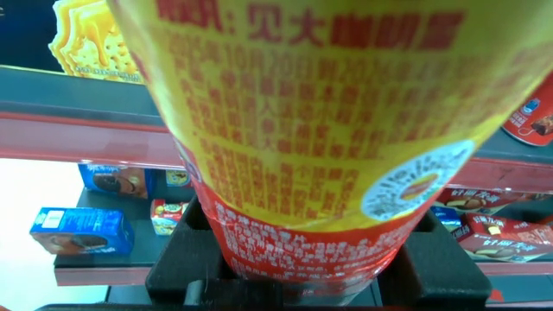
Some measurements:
Operator: Is point 96,199 more in the foreground than point 50,31? (Y/N)
Robot: N
Operator: Is point 22,85 farther from the camera than point 79,199, or is it the other way around?
Robot: Point 79,199
Operator: What depth does the camera see point 23,111 at? A rough figure will do.
Robot: 21 cm
Operator: Is point 75,19 set back farther from the camera than point 528,258? (Y/N)
Robot: N
Operator: Work out how far point 75,19 is from point 96,199. A rough figure will do.
Robot: 47 cm
Operator: How long would a straight line from point 79,199 to point 23,111 be? A rough figure will do.
Robot: 43 cm
